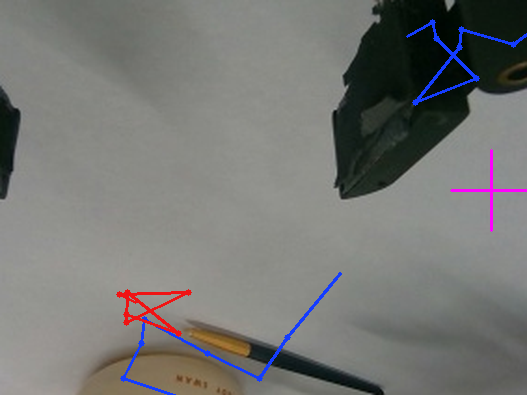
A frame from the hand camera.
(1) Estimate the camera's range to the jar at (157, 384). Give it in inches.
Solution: 7.9 in.
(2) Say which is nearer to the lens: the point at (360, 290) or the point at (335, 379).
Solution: The point at (360, 290).
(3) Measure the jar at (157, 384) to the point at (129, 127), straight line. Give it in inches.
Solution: 5.2 in.
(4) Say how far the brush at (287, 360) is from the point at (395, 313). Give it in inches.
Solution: 2.6 in.
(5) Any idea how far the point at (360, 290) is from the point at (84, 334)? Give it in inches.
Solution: 5.7 in.
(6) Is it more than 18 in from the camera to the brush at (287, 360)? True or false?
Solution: False.
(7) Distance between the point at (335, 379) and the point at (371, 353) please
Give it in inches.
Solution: 1.1 in.
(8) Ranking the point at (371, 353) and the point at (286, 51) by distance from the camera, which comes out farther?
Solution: The point at (371, 353).
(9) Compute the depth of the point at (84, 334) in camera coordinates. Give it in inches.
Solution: 8.0 in.
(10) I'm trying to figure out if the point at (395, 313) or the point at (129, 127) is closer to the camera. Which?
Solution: The point at (129, 127).
